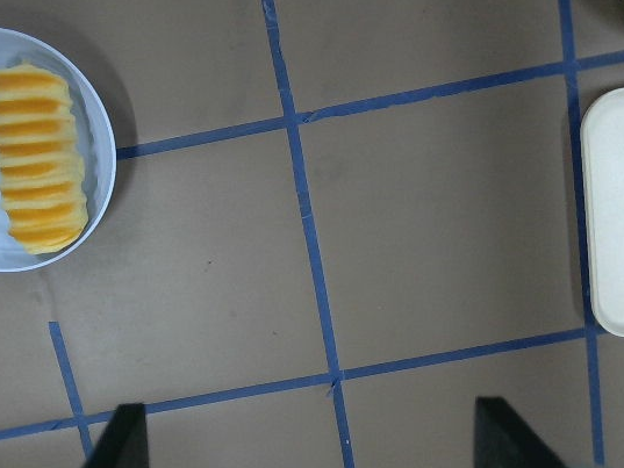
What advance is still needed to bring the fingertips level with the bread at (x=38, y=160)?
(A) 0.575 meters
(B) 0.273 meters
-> B
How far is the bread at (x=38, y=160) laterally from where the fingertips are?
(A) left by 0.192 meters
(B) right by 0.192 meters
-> A
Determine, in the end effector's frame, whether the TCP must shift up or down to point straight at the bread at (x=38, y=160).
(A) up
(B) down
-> A
